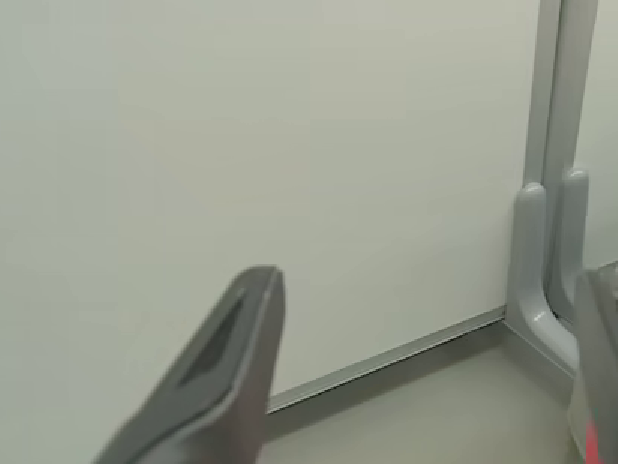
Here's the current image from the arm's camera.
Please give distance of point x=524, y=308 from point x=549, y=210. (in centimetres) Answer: That's roughly 11.4 cm.
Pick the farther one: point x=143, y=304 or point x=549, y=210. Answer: Point x=549, y=210.
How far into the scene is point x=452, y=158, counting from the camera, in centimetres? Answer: About 69.9 cm.
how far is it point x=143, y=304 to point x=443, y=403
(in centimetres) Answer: Looks like 35.8 cm.
